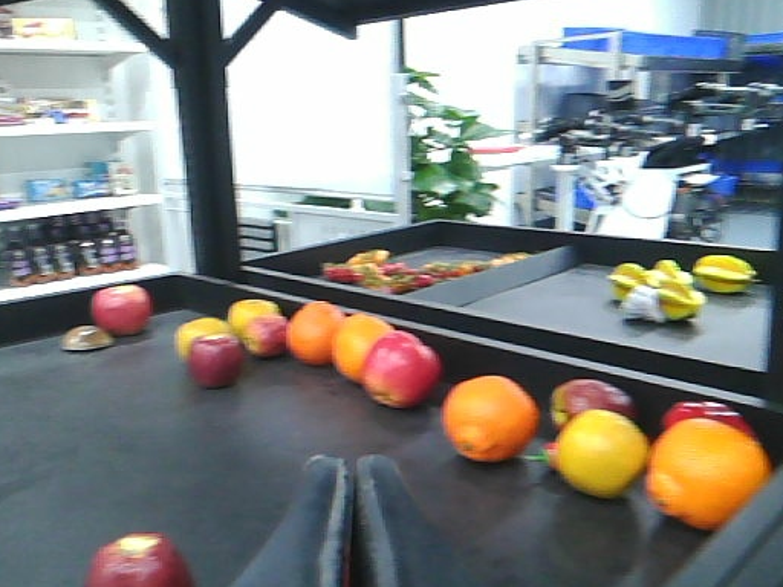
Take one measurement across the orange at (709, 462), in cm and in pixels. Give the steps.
Real size ≈ 9.6 cm
Opposite edges: (662, 510), (741, 431)
Size in pixels = √((741 − 662)² + (510 − 431)²) = 112 px
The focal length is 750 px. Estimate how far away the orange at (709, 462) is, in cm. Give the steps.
Depth = focal length × real size / size in pixels = 750 × 9.6 / 112 = 64.3 cm
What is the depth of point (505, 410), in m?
0.768
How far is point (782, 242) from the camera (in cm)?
71.9
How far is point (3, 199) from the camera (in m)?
2.899
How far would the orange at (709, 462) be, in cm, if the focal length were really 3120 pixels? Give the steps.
Depth = focal length × real size / size in pixels = 3120 × 9.6 / 112 = 267.4 cm
